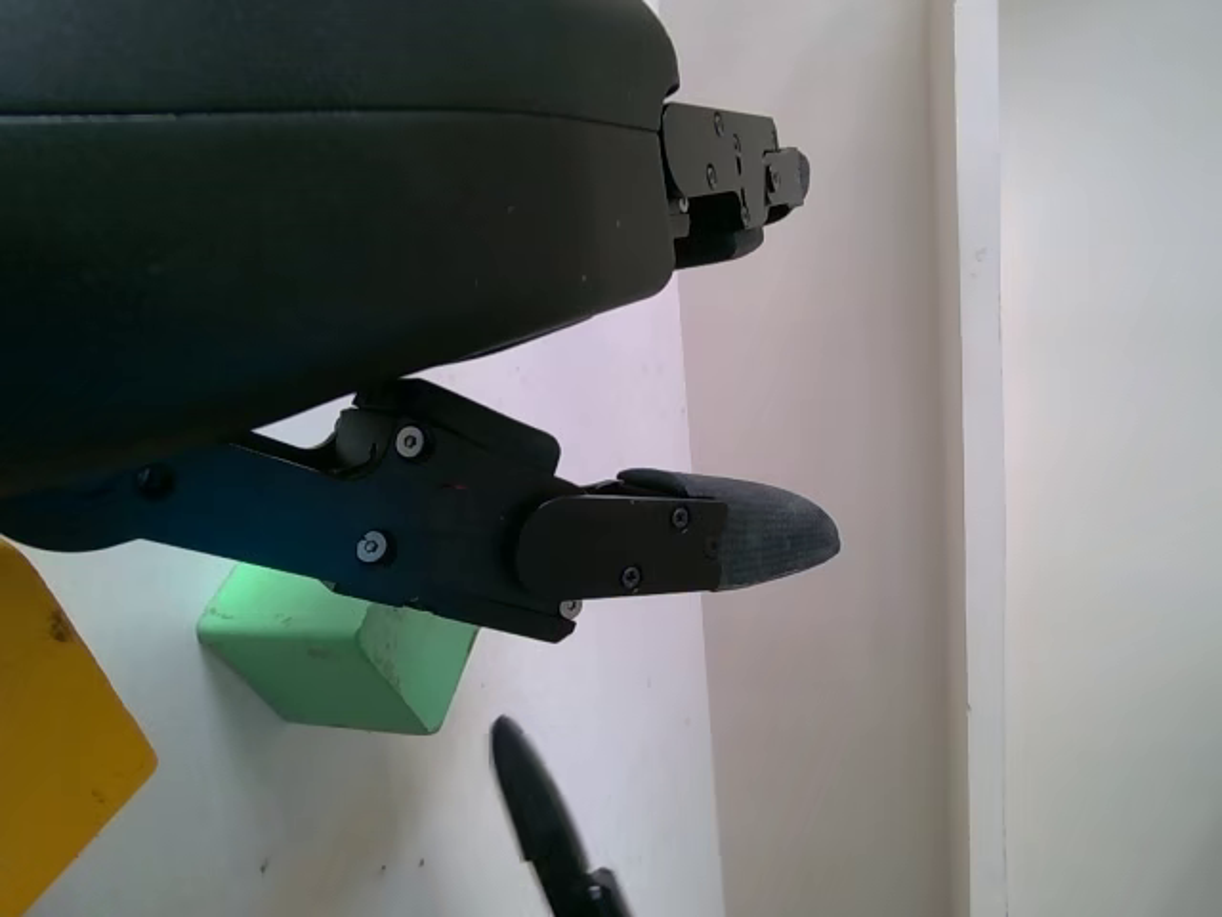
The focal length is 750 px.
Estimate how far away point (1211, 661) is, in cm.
57.8
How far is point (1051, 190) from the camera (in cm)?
54.8
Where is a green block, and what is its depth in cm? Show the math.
Location: (346, 660)
Opposite edges: (200, 621), (453, 695)
Size in pixels = sqrt((453 - 200)^2 + (695 - 621)^2) = 264 px
True size ≈ 6.2 cm
Distance = focal length * true size / size in pixels = 750 * 6.2 / 264 = 17.6 cm
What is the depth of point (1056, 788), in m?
0.626
